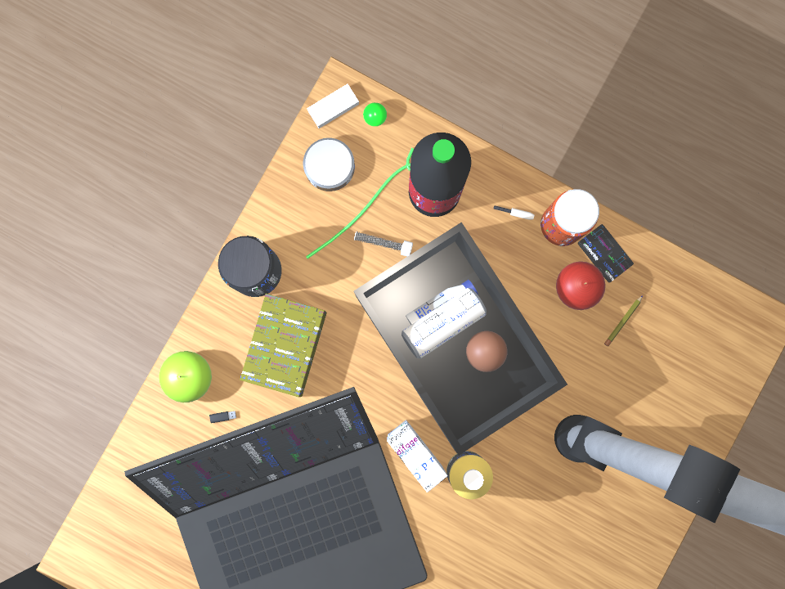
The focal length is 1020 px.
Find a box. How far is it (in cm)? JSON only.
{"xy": [283, 345], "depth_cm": 163.0}
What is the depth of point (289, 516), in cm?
165.6
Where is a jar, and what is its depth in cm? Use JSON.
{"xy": [570, 218], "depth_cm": 156.0}
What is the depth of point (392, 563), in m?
1.650
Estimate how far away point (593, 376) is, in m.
1.686
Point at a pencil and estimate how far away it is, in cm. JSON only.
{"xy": [623, 321], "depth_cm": 168.5}
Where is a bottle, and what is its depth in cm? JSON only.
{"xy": [438, 173], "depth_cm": 144.2}
